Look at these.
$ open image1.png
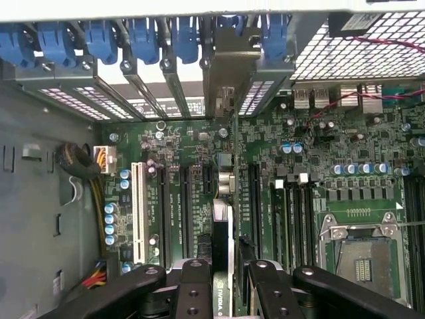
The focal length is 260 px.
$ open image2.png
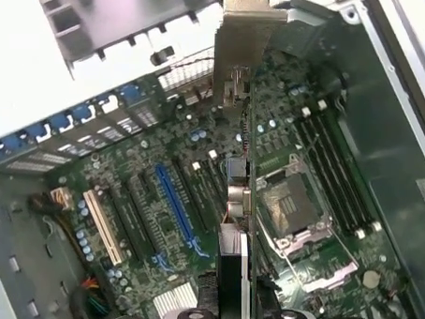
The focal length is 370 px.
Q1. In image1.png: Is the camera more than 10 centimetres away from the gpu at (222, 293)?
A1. Yep.

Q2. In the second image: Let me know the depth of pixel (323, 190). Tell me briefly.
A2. Roughly 41.7 centimetres from the viewpoint.

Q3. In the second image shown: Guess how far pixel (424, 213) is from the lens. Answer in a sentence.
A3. The camera is 31.3 centimetres from pixel (424, 213).

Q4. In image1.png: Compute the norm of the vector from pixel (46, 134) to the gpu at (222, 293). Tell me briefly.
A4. Somewhere around 14.6 centimetres.

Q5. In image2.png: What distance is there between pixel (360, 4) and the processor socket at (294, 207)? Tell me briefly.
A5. Close to 21.7 centimetres.

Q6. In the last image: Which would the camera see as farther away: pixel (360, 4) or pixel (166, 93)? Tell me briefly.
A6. Pixel (166, 93).

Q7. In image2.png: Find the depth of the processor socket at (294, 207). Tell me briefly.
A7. Somewhere near 41.3 centimetres.

